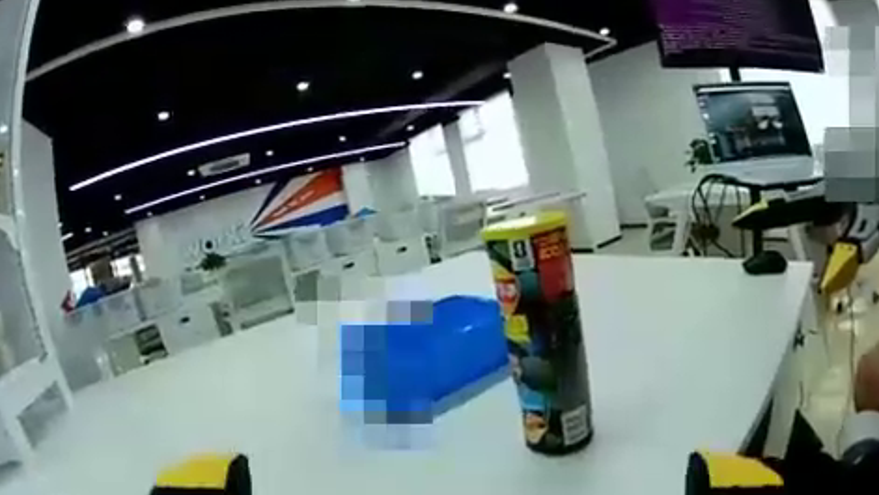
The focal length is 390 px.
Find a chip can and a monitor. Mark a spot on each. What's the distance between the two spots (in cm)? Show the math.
Chip can: at (527, 247), depth ≈ 27.9 cm
Monitor: at (730, 8), depth ≈ 65.6 cm
Offset in the image plane ≈ 89.3 cm
Depth offset = 65.6 − 27.9 = 37.7 cm
Total distance = √(offset in the image plane² + depth offset²) = √(89.3² + 37.7²) = 96.9 cm
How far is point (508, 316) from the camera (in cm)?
30.1
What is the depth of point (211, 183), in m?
5.246
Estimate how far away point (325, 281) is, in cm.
255.5
